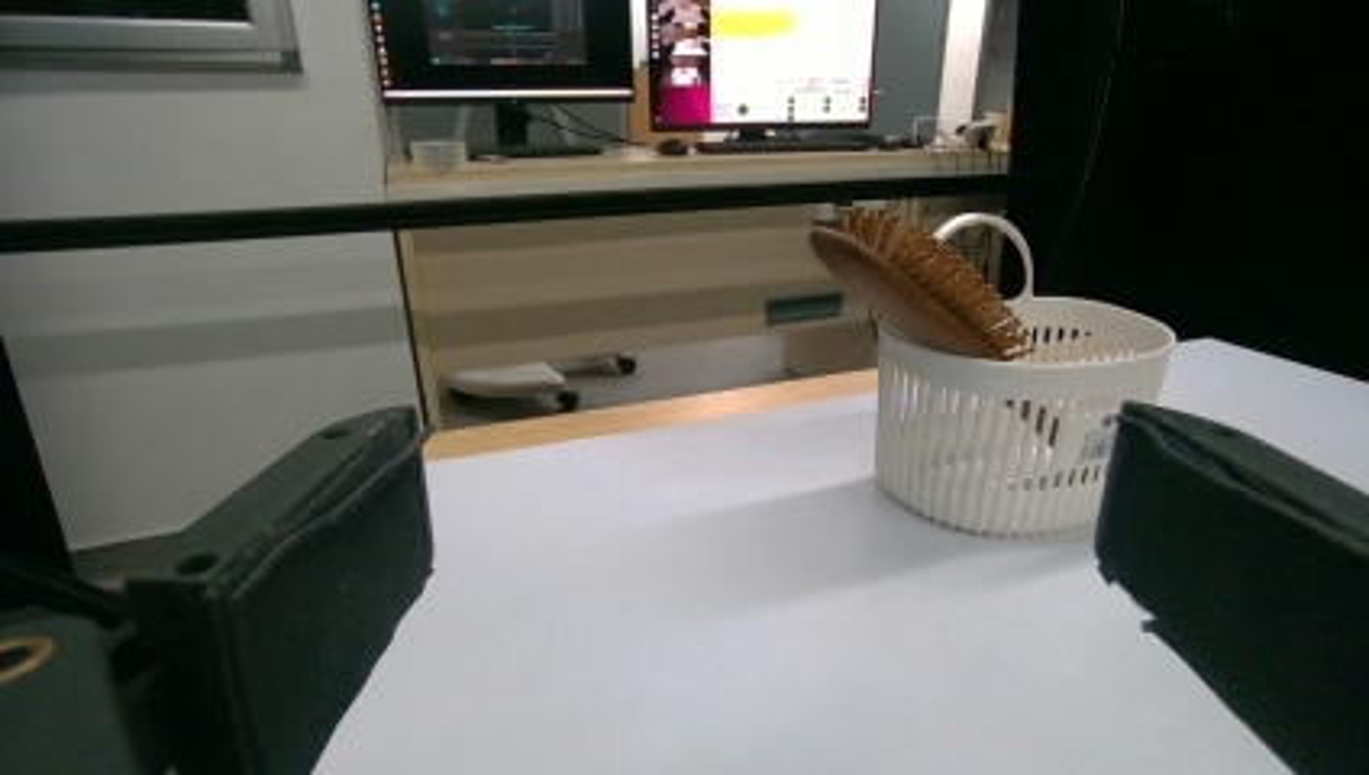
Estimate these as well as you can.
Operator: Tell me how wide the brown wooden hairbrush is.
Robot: 48 millimetres or so.
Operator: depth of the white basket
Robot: Maybe 350 millimetres.
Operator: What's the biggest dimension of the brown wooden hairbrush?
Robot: Somewhere around 106 millimetres.
